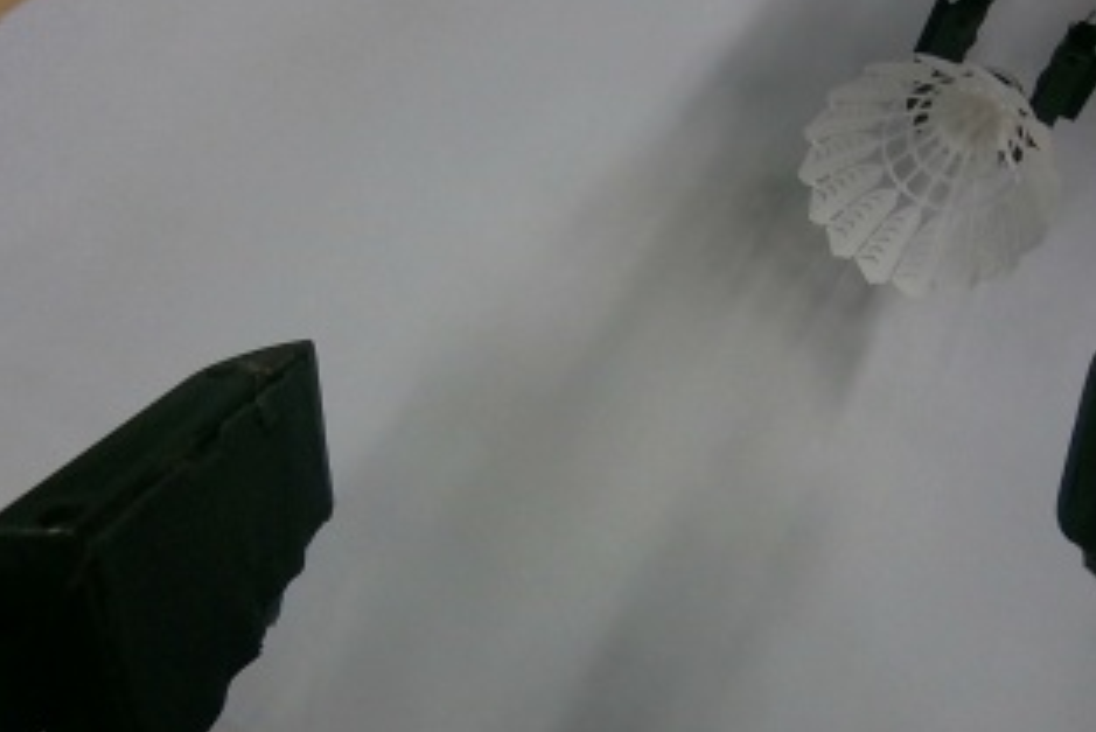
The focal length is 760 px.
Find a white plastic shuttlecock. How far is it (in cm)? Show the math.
Location: (929, 162)
Opposite edges: (813, 191), (1052, 154)
Apparent size = sqrt((1052 - 813)^2 + (191 - 154)^2) = 242 px
True size: about 6.6 cm
Depth = focal length * true size / apparent size = 760 * 6.6 / 242 = 20.7 cm
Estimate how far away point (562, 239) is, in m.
0.274
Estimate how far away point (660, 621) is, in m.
0.211
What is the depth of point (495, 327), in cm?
25.7
